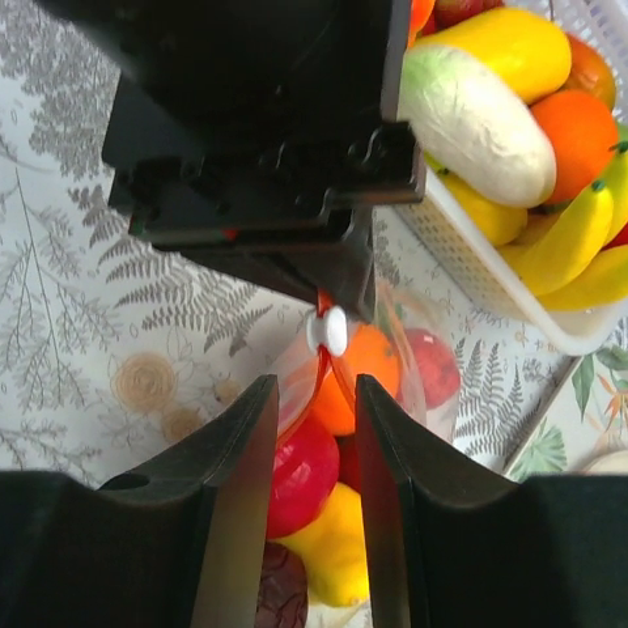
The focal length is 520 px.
[request] If air were blown at the white slatted plastic basket at [609, 25] from the photo's middle outward, which way would the white slatted plastic basket at [609, 25] be pushed, right or left?
[reply] Right.
[request] Is there more horizontal room between the white slatted plastic basket at [609, 25] and the left edge of the photo than between it and the right edge?
[reply] Yes.
